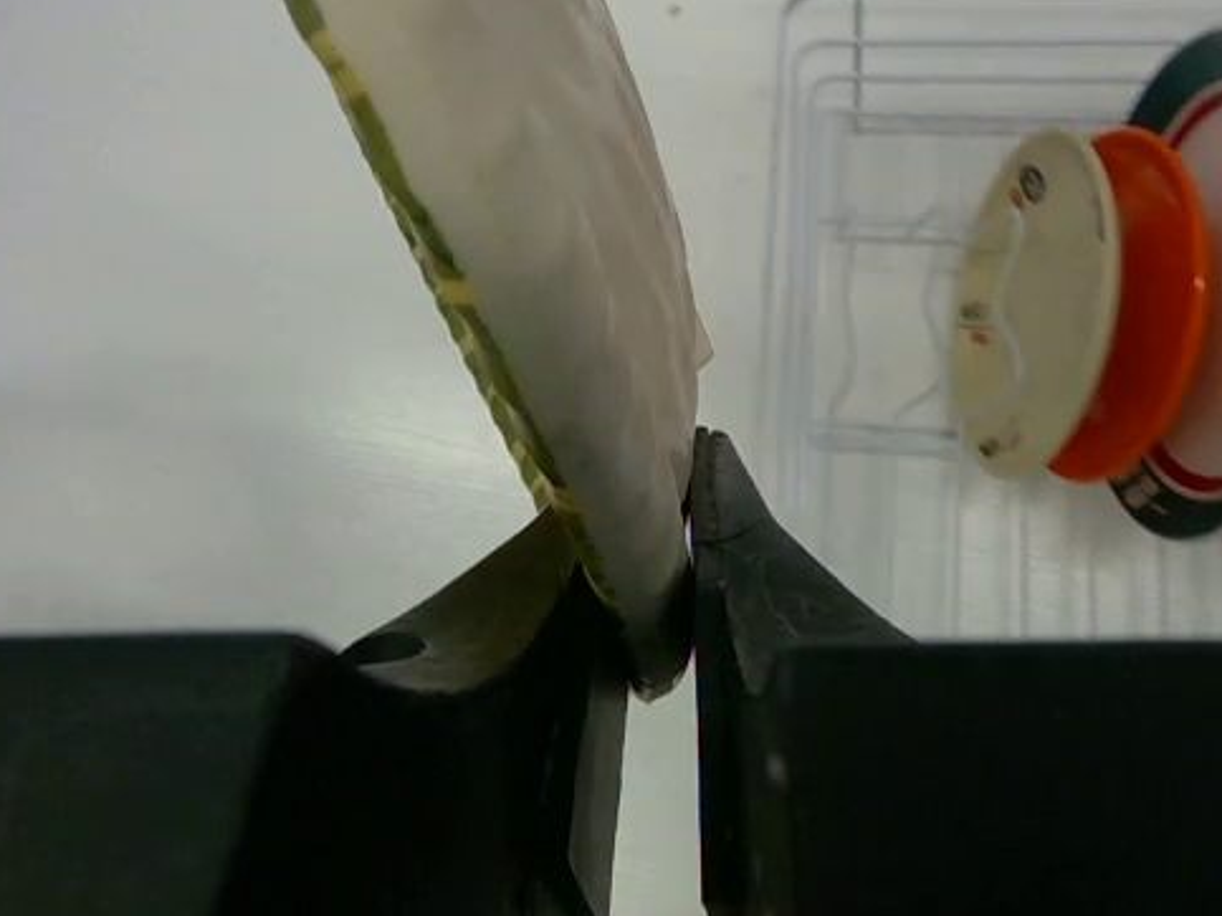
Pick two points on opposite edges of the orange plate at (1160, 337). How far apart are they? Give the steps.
True size ≈ 12.9 cm
Opposite edges: (1118, 470), (1163, 137)
Size in the image = sqrt((1163 - 1118)^2 + (470 - 137)^2) = 336 px
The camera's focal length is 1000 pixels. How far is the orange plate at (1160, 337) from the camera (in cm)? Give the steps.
Distance = focal length * true size / size in the image = 1000 * 12.9 / 336 = 38.4 cm
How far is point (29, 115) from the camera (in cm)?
60.6
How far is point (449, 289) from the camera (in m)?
0.06
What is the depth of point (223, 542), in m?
0.52
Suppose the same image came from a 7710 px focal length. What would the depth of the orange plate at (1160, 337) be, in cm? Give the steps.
Distance = focal length * true size / size in the image = 7710 * 12.9 / 336 = 296.0 cm
